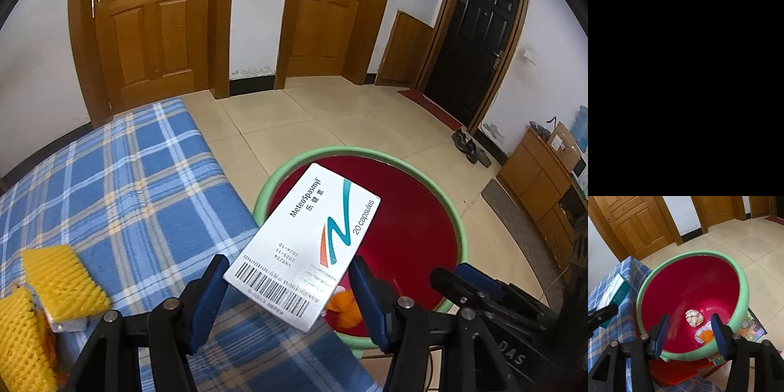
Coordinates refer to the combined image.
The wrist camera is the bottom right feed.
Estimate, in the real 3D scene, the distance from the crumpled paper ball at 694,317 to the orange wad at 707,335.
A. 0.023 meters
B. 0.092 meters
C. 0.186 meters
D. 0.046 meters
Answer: B.
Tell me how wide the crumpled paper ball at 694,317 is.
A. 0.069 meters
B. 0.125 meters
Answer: A.
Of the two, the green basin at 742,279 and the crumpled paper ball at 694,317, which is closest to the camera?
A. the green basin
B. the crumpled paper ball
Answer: A.
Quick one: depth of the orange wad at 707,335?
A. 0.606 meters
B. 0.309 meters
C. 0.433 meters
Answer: B.
